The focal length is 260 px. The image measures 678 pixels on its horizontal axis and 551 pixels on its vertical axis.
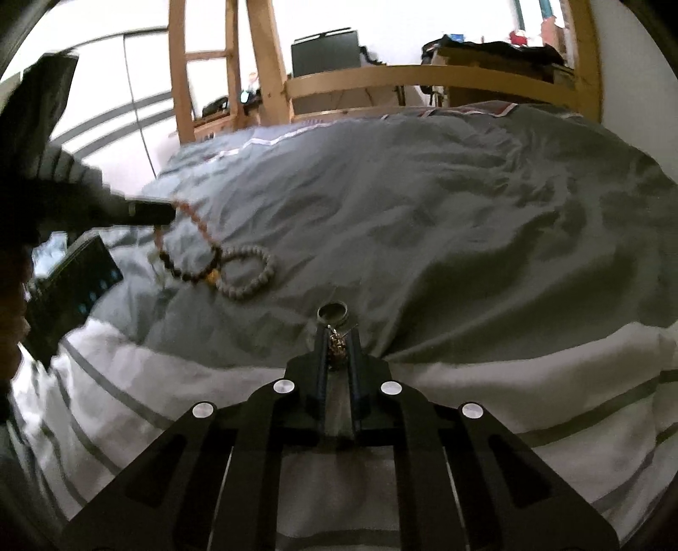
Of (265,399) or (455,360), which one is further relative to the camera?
(455,360)

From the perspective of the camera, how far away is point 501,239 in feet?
0.56

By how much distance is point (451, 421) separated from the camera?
0.06 m

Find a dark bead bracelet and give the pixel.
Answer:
(190, 267)

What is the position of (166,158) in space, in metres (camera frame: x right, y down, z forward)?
(-1.630, -1.098, 1.903)

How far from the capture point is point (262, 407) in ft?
0.21

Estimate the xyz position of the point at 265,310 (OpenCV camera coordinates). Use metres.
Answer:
(-0.053, 0.026, 0.183)

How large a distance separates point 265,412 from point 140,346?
18.0cm

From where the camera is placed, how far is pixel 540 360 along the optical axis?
99 mm

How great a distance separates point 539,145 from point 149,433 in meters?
0.61

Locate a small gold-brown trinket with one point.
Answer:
(337,344)

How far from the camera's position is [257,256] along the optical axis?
23.4 cm

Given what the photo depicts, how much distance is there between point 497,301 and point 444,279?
0.123 ft

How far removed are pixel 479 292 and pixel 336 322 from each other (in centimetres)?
9.2

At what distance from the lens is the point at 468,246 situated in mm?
169

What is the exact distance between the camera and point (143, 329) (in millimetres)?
178

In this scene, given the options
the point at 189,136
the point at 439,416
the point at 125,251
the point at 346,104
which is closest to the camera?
the point at 439,416

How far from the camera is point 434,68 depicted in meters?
0.56
